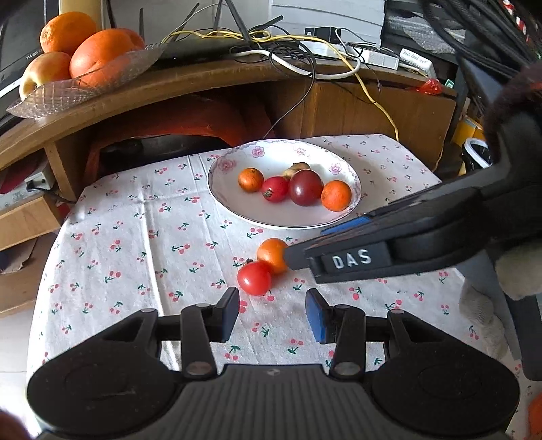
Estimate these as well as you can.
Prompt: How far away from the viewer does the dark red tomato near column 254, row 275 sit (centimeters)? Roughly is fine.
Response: around 21 centimeters

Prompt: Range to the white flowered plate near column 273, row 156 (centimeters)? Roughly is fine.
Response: around 35 centimeters

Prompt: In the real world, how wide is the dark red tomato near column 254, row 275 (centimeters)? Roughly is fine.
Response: around 3 centimeters

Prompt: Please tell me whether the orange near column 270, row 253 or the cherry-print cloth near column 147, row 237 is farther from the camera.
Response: the cherry-print cloth

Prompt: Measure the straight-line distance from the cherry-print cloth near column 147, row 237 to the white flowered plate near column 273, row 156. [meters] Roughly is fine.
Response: around 0.21 meters

